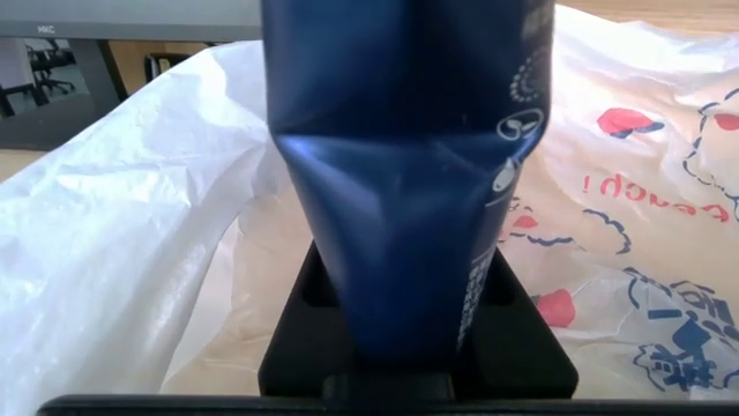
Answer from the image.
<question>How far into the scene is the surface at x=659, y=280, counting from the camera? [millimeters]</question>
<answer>182 millimeters.</answer>
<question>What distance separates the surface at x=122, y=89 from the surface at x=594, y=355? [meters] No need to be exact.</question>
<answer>0.58 meters.</answer>
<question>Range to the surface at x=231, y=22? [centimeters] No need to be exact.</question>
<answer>33 centimeters.</answer>
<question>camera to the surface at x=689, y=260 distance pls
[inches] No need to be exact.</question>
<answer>7 inches.</answer>
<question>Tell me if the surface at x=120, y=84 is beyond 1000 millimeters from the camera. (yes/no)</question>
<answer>No.</answer>
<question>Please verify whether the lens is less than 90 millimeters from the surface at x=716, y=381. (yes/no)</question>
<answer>No.</answer>
